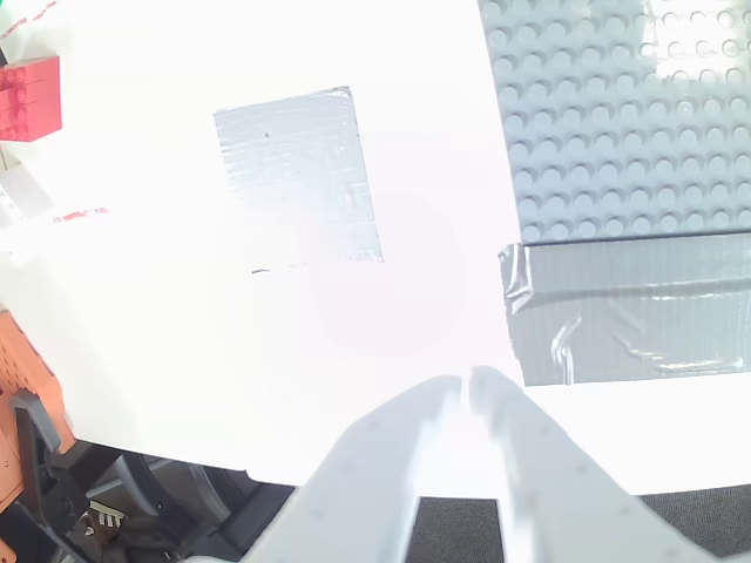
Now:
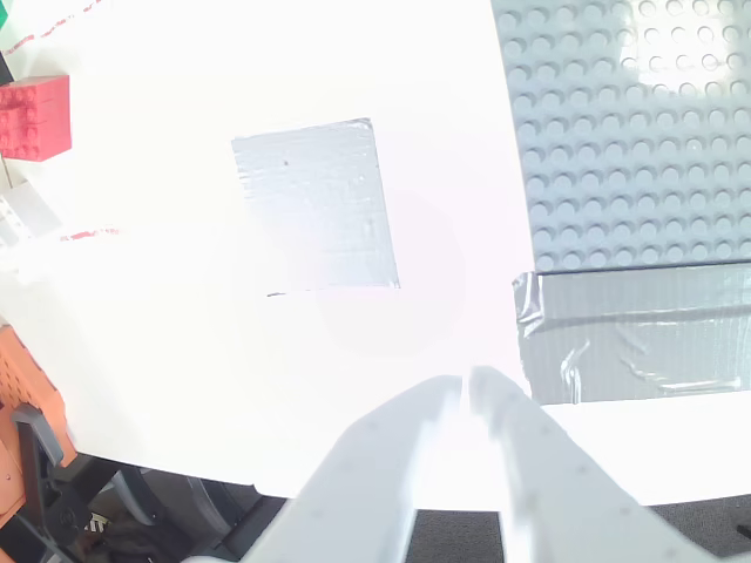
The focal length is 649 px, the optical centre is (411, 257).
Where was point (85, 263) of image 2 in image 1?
[76, 243]
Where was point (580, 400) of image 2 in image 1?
[573, 381]
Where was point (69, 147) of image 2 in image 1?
[60, 127]
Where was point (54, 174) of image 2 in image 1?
[47, 155]
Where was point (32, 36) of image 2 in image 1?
[24, 20]
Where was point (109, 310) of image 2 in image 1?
[101, 290]
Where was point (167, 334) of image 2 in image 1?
[156, 314]
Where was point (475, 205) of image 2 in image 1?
[458, 174]
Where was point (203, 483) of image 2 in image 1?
[205, 470]
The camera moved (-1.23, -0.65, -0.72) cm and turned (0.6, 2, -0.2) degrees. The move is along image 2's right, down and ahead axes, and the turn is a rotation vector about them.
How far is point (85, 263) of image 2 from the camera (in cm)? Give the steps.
Match in image 1: (76, 243)
Lens distortion: too large to triangulate
Depth ≈ 25.1 cm
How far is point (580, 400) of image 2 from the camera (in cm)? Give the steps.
Match in image 1: (573, 381)
Lens distortion: too large to triangulate
Depth ≈ 21.0 cm
